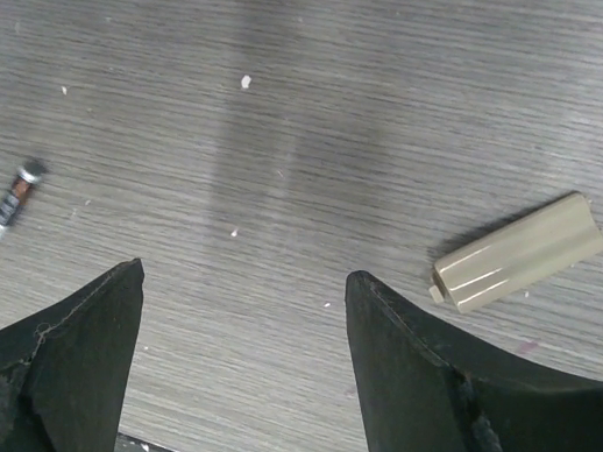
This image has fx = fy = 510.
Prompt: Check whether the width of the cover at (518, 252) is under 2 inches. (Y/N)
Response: Y.

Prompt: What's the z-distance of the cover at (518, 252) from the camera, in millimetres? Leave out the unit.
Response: 183

